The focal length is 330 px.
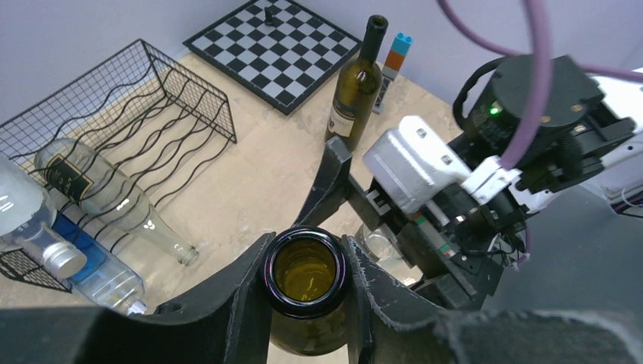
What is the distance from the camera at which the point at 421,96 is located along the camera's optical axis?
812 millimetres

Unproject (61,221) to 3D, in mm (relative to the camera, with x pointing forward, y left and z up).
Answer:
(487, 402, -55)

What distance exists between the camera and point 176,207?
1.933 feet

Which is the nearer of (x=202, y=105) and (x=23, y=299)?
(x=23, y=299)

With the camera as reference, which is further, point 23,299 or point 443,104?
point 443,104

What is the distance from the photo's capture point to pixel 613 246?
2.239ft

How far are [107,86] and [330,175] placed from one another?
643mm

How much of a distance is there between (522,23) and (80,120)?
0.883 meters

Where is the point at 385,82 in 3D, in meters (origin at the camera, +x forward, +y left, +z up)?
(0.686, -0.124, 0.216)

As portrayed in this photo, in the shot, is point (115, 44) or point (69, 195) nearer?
point (69, 195)

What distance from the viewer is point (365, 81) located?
0.527 meters

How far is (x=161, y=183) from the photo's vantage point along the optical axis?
0.604 m

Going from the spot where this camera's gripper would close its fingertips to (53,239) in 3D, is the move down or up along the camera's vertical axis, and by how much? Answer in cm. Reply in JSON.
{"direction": "down", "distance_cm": 4.1}

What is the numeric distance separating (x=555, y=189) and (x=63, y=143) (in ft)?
2.209

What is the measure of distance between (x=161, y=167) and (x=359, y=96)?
15.51 inches

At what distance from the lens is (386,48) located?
2.726ft

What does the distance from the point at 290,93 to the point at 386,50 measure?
293 millimetres

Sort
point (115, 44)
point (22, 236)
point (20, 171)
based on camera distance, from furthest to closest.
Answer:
point (115, 44) > point (20, 171) > point (22, 236)

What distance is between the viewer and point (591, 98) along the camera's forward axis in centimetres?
18.8

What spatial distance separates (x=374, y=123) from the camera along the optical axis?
2.460 feet

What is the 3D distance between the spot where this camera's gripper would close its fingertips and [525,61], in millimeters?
172

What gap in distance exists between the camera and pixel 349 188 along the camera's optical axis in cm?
28.4

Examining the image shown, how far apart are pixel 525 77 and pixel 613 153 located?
12.65 inches

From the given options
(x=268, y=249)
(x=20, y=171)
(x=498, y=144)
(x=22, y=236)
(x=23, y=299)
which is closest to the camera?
(x=268, y=249)

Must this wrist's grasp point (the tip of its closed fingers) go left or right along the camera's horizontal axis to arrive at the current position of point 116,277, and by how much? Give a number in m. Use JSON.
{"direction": "left", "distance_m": 0.287}

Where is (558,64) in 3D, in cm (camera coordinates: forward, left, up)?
(19.8, -14.2, 7.4)

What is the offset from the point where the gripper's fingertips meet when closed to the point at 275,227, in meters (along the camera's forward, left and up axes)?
(0.452, 0.086, -0.053)
